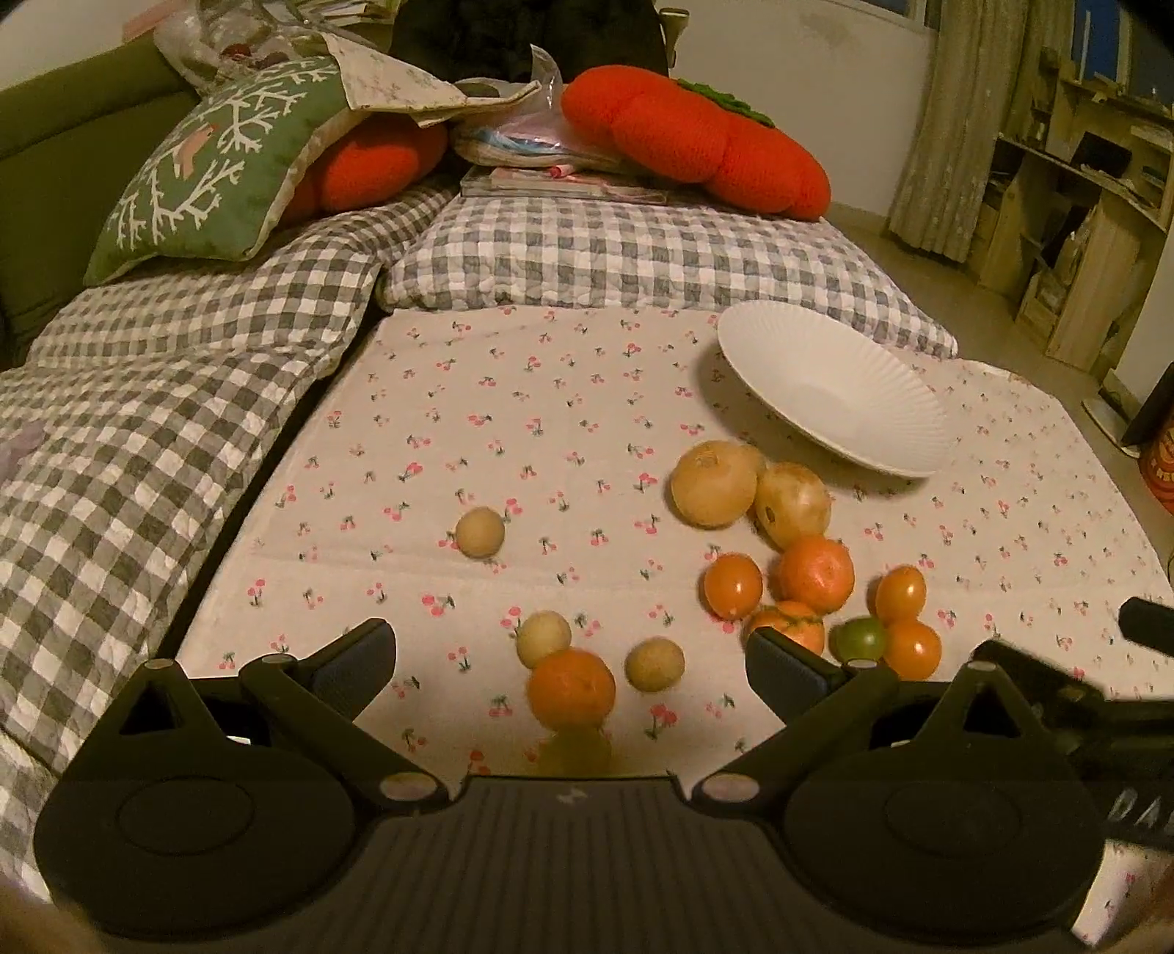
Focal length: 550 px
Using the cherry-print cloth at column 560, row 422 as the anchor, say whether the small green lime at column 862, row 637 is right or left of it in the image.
right
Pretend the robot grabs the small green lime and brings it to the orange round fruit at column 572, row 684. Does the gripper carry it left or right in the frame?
left
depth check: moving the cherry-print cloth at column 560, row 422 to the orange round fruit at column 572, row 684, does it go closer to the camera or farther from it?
closer
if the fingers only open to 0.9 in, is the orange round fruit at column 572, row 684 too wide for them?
yes
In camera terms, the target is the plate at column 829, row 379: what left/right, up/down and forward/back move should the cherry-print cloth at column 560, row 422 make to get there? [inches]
9.1 in to the right; 2.0 in up; 1.5 in forward
